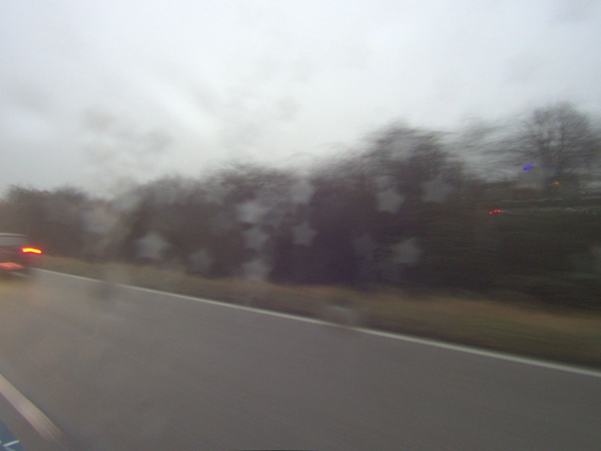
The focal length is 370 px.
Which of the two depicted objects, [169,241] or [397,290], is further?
[169,241]

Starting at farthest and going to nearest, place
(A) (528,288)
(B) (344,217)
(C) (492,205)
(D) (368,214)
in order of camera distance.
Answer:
(B) (344,217), (D) (368,214), (C) (492,205), (A) (528,288)

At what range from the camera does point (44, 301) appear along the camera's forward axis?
970cm

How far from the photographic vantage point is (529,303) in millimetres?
8313

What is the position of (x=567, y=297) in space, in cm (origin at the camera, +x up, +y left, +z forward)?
(-139, -528, 778)

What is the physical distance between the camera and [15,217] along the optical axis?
3381cm

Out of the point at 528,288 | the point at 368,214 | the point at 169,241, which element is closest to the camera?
the point at 528,288

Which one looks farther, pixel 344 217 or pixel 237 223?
pixel 237 223

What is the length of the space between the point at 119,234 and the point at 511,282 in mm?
19739

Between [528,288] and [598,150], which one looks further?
[598,150]

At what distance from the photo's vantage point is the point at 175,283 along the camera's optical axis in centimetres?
1021

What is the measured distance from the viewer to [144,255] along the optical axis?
61.1 feet

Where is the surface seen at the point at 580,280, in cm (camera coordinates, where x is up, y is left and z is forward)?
(-98, -516, 726)

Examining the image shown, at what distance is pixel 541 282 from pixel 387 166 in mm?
7444

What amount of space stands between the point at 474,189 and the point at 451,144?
2047 mm

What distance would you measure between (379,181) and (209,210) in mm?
7575

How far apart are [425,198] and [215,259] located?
859 centimetres

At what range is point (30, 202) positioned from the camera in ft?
98.8

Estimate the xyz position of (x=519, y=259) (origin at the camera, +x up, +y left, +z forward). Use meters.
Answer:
(-0.71, -4.78, 8.51)

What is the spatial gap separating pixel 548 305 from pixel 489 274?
3.96 feet

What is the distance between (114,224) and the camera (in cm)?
2151

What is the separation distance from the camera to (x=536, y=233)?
8.32 m

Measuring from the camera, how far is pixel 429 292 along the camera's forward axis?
9.23m
